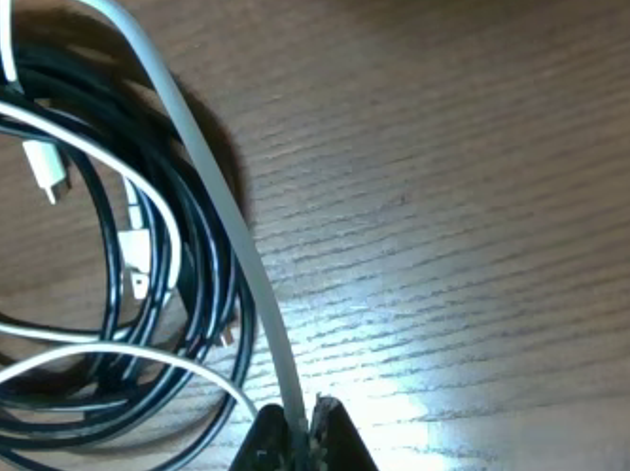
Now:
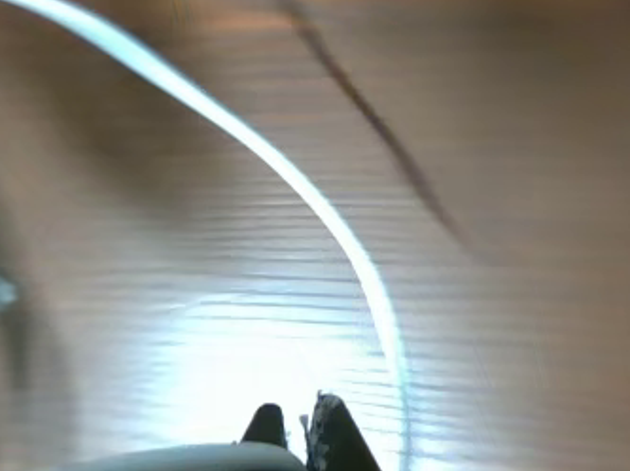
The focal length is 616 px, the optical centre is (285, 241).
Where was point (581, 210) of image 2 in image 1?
[317, 150]
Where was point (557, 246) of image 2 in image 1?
[308, 191]
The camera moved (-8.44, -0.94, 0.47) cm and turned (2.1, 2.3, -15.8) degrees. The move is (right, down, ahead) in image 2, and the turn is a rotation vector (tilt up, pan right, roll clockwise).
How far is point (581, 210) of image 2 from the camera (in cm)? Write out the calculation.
Same point in image 1: (317, 150)
Lens distortion: small
Corrected for the turn = (317, 150) rotated by (-2.1, -2.3, 15.8) degrees = (313, 182)
Parallax in x = 313 - 581 = -268 px
Pixels from centre = 313 - 285 = 28 px
Depth = (focal length * move right - pixels from centre * move ahead) / parallax = (616 * (-8.44) - 28 * 0.47) / (-268) = (-5199.04 - 13.16) / (-268) = -5212.2 / (-268) = 19.4 cm
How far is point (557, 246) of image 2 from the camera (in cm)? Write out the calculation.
Same point in image 1: (308, 191)
Lens distortion: small
Corrected for the turn = (308, 191) rotated by (-2.1, -2.3, 15.8) degrees = (293, 218)
Parallax in x = 293 - 557 = -264 px
Pixels from centre = 293 - 285 = 8 px
Depth = (focal length * move right - pixels from centre * move ahead) / parallax = (616 * (-8.44) - 8 * 0.47) / (-264) = (-5199.04 - 3.76) / (-264) = -5202.8 / (-264) = 19.7 cm
